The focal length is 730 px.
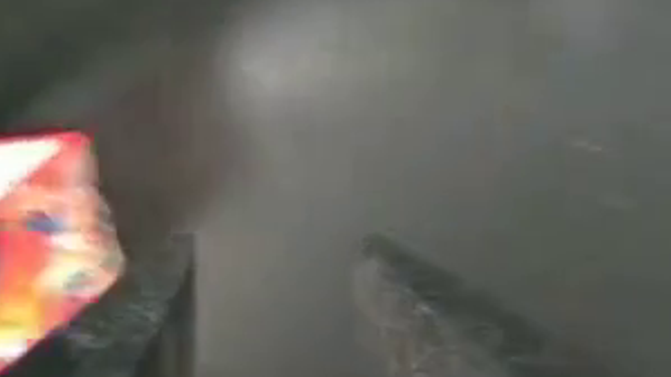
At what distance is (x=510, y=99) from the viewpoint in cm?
20.9

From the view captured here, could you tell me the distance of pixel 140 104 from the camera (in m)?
0.234

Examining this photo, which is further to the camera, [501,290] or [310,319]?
[310,319]

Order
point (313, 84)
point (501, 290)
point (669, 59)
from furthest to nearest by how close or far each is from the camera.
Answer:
point (501, 290) → point (313, 84) → point (669, 59)

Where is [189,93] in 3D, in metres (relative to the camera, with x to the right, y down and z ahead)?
(-0.047, -0.031, 0.228)

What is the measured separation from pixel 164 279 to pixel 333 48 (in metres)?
0.137

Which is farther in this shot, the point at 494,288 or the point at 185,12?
the point at 494,288

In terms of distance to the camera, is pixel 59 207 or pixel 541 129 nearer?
pixel 541 129

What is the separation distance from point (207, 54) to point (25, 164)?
7.2 cm

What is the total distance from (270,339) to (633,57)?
0.153 m

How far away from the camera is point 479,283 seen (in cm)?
24.0

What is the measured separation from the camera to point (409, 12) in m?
0.202

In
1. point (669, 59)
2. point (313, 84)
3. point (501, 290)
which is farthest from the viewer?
point (501, 290)

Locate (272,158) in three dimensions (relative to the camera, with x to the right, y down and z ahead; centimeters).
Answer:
(-2.1, -1.0, 23.4)

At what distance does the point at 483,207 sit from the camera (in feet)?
0.745

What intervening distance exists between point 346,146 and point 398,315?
0.458 ft

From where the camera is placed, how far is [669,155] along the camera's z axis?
0.208m

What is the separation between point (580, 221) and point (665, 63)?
5.0 centimetres

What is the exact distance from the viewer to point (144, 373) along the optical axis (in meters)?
0.064

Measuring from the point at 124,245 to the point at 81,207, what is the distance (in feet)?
0.093

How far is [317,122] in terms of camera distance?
224 mm

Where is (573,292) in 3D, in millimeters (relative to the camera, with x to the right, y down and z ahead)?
(70, 31, 235)

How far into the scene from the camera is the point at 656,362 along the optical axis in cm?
24.1
